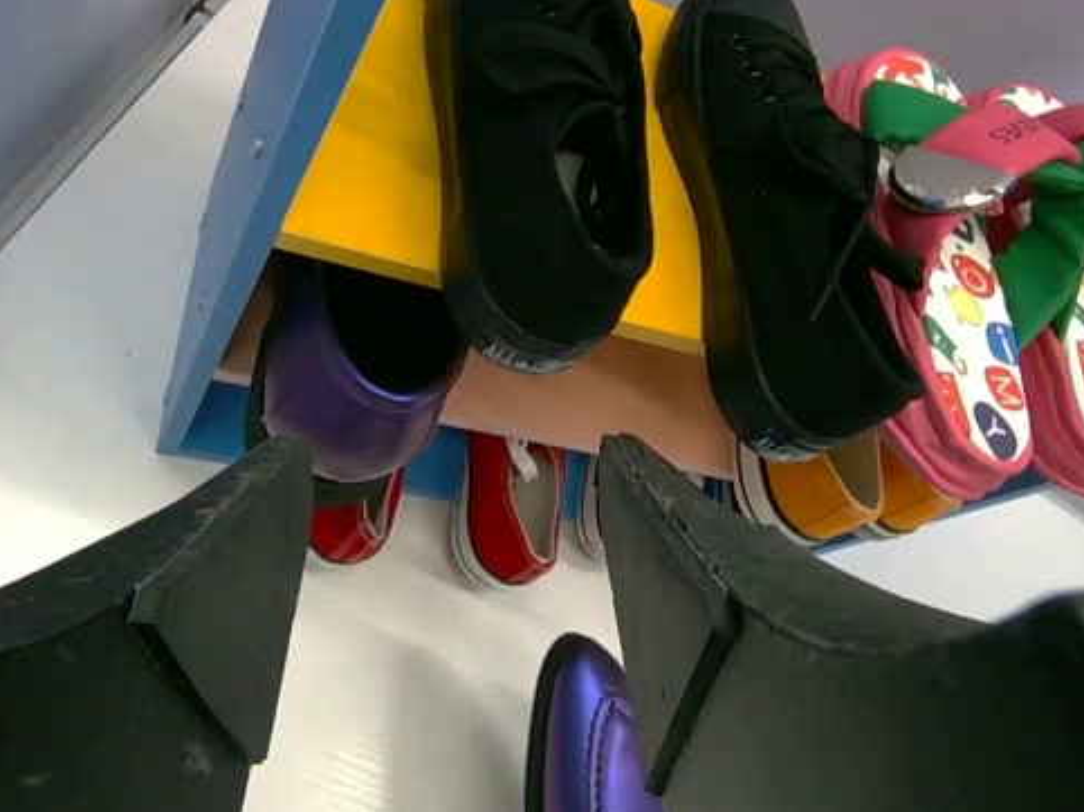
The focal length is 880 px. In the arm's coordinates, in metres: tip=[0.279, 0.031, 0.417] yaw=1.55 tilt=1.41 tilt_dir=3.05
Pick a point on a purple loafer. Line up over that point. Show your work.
Purple loafer: at (360, 351)
Spot straight below the gripper: (157, 710)
Offset right in the picture ≈ 0.030 m
Offset up in the picture ≈ 0.111 m
Picture right, in the arm's axes = (cos(yaw), sin(yaw)) = (cos(1.55), sin(1.55)) = (0.021, 1.000)
Picture up, in the arm's axes = (-sin(yaw), cos(yaw)) = (-1.000, 0.021)
Move = offset right × picture right + offset up × picture up = 0.030 × (0.021, 1.000) + 0.111 × (-1.000, 0.021) = (-0.110, 0.032) m
New position = tip + move = (0.279, 0.031) + (-0.110, 0.032) = (0.169, 0.063) m
Distance to move = √((-0.110)² + 0.032²) = 0.115 m
Lined up before moving (within 0.02 m)? 0.115 ≥ 0.02, so no
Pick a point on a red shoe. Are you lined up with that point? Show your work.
Red shoe: at (510, 505)
Spot straight below the gripper: (157, 710)
Offset right in the picture ≈ 0.177 m
Offset up in the picture ≈ 0.118 m
Picture right, in the arm's axes = (cos(yaw), sin(yaw)) = (cos(1.55), sin(1.55)) = (0.021, 1.000)
Picture up, in the arm's axes = (-sin(yaw), cos(yaw)) = (-1.000, 0.021)
Move = offset right × picture right + offset up × picture up = 0.177 × (0.021, 1.000) + 0.118 × (-1.000, 0.021) = (-0.114, 0.179) m
New position = tip + move = (0.279, 0.031) + (-0.114, 0.179) = (0.165, 0.210) m
Distance to move = √((-0.114)² + 0.179²) = 0.212 m
Lined up (within 0.02 m)? 0.212 ≥ 0.02, so no
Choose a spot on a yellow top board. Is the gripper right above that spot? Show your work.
Yellow top board: at (364, 209)
Spot straight below the gripper: (157, 710)
Offset right in the picture ≈ 0.016 m
Offset up in the picture ≈ 0.146 m
Picture right, in the arm's axes = (cos(yaw), sin(yaw)) = (cos(1.55), sin(1.55)) = (0.021, 1.000)
Picture up, in the arm's axes = (-sin(yaw), cos(yaw)) = (-1.000, 0.021)
Move = offset right × picture right + offset up × picture up = 0.016 × (0.021, 1.000) + 0.146 × (-1.000, 0.021) = (-0.146, 0.019) m
New position = tip + move = (0.279, 0.031) + (-0.146, 0.019) = (0.133, 0.050) m
Distance to move = √((-0.146)² + 0.019²) = 0.147 m
Lined up (within 0.02 m)? 0.147 ≥ 0.02, so no
